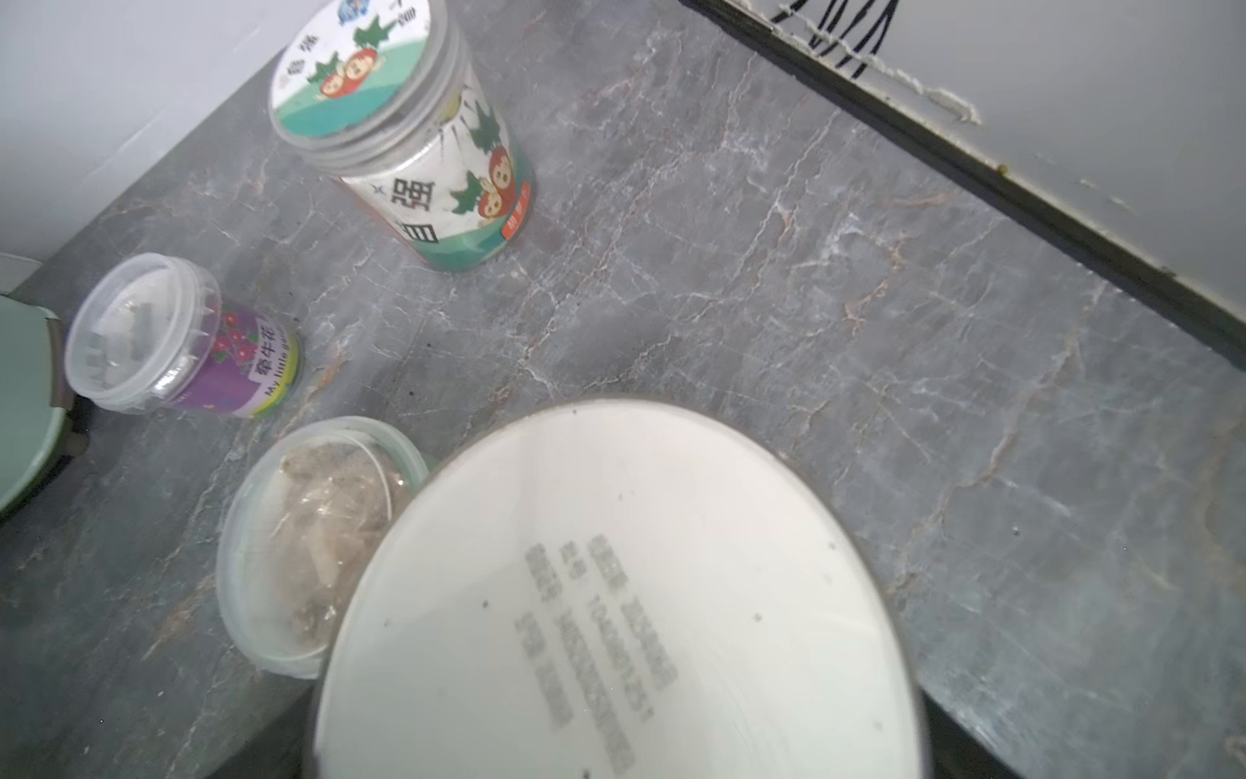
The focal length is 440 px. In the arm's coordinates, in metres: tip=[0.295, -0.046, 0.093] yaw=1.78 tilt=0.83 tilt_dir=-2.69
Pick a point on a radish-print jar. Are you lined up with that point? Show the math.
Radish-print jar: pixel (383, 109)
Where the gripper would land if lowered straight down: (667, 601)
Offset right in the picture: about -0.088 m
Offset up in the picture: about 0.162 m
Picture right, in the arm's axes = (cos(yaw), sin(yaw)) = (cos(1.78), sin(1.78)) = (-0.208, 0.978)
Picture up, in the arm's axes = (-sin(yaw), cos(yaw)) = (-0.978, -0.208)
Move = offset right * picture right + offset up * picture up = -0.088 * (-0.208, 0.978) + 0.162 * (-0.978, -0.208) = (-0.140, -0.120) m
Goal = tip + move = (0.295, -0.046) + (-0.140, -0.120) = (0.155, -0.166) m
Length of the move = sqrt((-0.140)^2 + (-0.120)^2) = 0.184 m
Lined up (within 0.02 m)? 0.184 >= 0.02, so no
